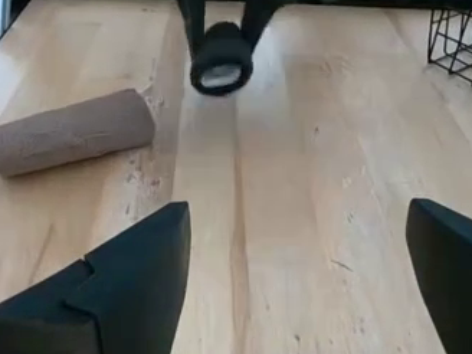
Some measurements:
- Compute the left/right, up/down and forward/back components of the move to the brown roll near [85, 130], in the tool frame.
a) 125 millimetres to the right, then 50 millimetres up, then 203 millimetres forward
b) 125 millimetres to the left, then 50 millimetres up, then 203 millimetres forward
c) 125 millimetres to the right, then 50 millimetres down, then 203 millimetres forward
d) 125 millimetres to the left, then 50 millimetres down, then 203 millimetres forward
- d
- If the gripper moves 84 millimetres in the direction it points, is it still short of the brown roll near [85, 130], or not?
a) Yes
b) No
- a
